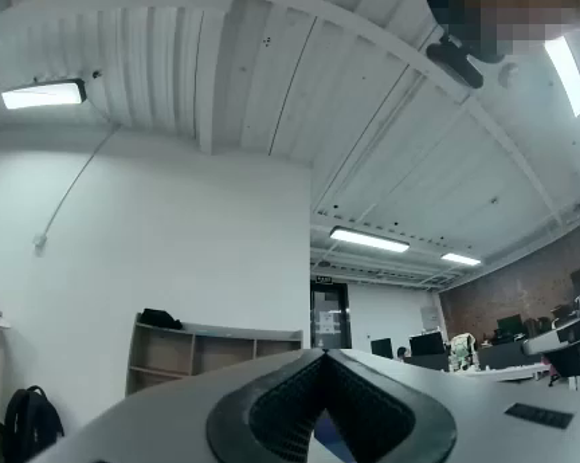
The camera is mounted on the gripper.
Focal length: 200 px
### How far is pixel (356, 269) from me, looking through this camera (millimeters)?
I'd estimate 4145 mm.

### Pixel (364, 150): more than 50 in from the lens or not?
yes

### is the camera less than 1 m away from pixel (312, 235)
no

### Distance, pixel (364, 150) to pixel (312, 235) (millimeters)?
The distance is about 1585 mm.

